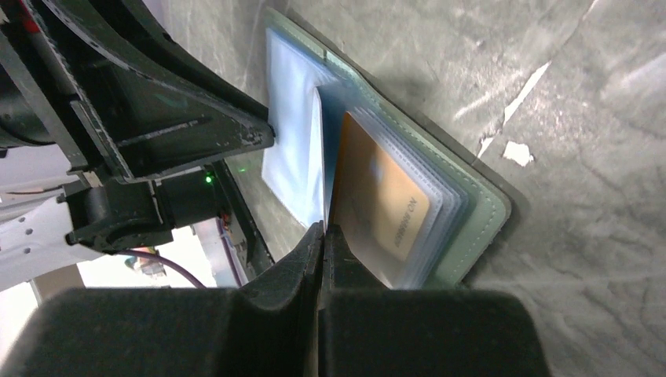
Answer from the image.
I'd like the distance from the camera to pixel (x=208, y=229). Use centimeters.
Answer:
66.8 centimeters
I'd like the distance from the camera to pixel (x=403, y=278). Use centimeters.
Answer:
13.1 centimeters
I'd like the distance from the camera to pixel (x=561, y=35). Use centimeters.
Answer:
7.5 centimeters
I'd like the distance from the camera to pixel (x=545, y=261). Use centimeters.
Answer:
9.3 centimeters
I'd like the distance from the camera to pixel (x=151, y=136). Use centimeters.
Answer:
18.6 centimeters
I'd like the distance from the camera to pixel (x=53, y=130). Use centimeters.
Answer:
16.8 centimeters
